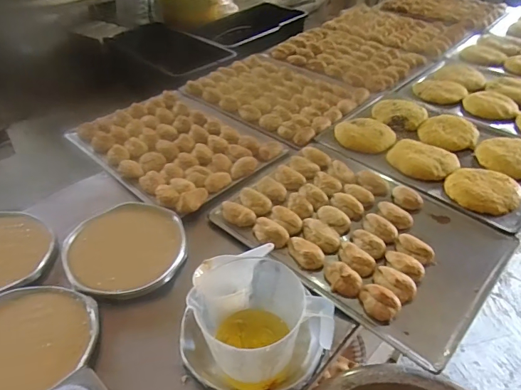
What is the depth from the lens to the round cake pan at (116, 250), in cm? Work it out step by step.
Opposite edges: (61, 253), (186, 253)
Real size across the line of sight ≈ 21.1 cm
Apparent size = 186 − 61 = 125 px
Focal length ≈ 410 px
Distance from the camera = focal length × real size ÷ apparent size = 410 × 21.1 ÷ 125 = 69.2 cm
